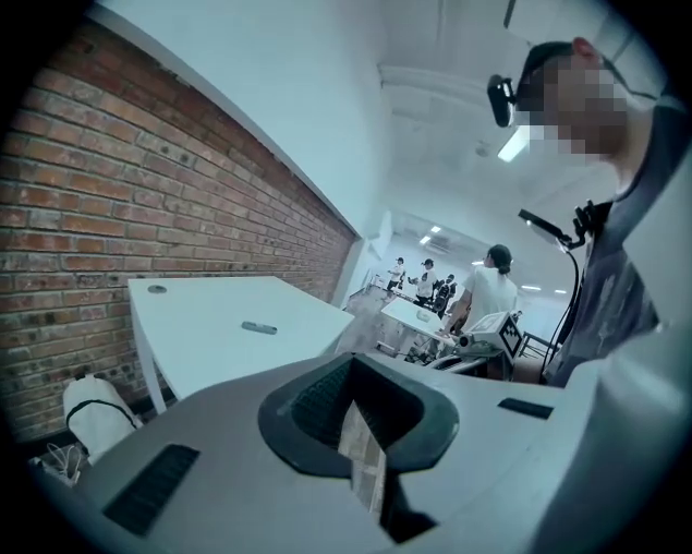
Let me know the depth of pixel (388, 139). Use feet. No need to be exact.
approximately 6 ft

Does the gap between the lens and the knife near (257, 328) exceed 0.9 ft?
yes

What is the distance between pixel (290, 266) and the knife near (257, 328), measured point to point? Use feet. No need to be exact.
approximately 3 ft

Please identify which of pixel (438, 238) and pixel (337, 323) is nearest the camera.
pixel (337, 323)

